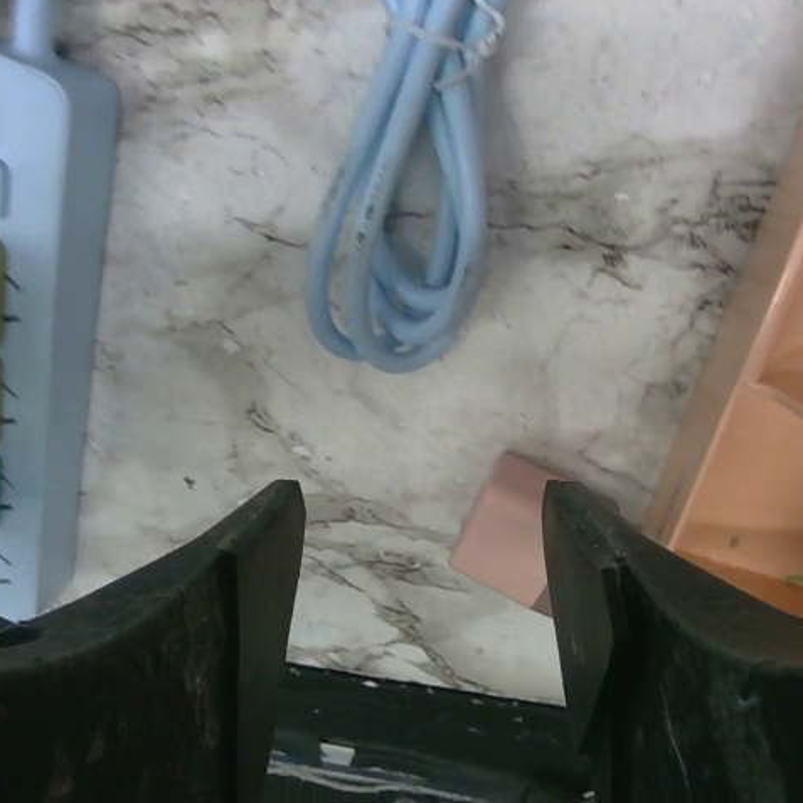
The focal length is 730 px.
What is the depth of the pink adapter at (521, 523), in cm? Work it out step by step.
Physical span ≈ 4.4 cm
Opposite edges: (496, 589), (543, 467)
Span in the image = sqrt((543 - 496)^2 + (589 - 467)^2) = 131 px
Depth = focal length * physical span / span in the image = 730 * 4.4 / 131 = 24.5 cm
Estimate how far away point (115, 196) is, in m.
0.240
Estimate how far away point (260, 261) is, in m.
0.240
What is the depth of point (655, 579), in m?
0.091
